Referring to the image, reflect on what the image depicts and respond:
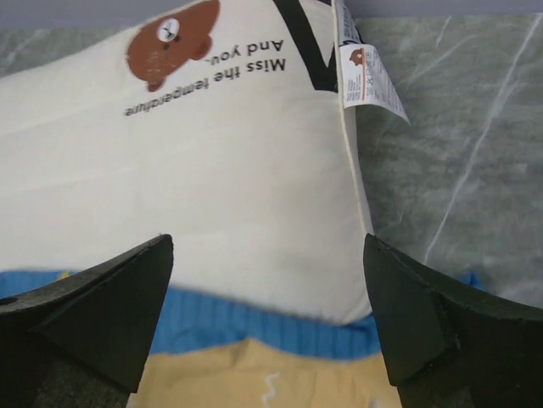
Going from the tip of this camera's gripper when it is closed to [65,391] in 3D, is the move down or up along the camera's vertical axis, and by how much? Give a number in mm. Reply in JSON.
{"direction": "down", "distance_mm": 26}

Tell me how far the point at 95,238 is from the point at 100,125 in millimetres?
100

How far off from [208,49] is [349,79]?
112mm

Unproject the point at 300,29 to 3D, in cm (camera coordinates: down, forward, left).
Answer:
(-12.7, 24.3, -1.6)

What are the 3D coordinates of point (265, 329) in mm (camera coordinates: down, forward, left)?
(86, 226, 8)

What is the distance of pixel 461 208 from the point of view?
0.273 m

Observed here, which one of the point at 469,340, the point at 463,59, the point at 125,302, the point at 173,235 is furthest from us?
the point at 463,59

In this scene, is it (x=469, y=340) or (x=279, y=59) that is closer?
(x=469, y=340)

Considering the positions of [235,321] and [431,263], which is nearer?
[235,321]

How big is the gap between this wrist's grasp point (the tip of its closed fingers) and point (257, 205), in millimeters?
82

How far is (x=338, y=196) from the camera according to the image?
22.3 centimetres

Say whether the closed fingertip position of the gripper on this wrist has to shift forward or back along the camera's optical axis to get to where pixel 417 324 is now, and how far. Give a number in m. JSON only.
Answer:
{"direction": "back", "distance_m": 0.058}

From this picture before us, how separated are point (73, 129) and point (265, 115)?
0.195 meters

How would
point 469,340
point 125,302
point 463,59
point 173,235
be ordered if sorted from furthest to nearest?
point 463,59, point 173,235, point 125,302, point 469,340

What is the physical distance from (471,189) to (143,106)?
0.280 m

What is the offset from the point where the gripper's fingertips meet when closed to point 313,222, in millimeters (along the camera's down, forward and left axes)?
(-5, 71, -28)

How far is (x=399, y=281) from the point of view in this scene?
0.106m

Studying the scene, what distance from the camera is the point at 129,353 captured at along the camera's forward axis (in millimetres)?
108

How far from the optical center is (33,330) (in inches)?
2.61

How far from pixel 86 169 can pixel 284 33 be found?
0.672ft

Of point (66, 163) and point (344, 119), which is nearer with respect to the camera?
point (344, 119)

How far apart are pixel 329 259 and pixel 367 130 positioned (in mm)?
143

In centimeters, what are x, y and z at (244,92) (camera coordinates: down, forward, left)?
(-7.9, 24.0, 2.4)

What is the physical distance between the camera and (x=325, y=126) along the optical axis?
0.230 m

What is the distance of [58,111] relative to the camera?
31.9cm

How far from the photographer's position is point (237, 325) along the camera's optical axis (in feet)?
0.734

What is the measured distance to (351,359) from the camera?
0.216 m
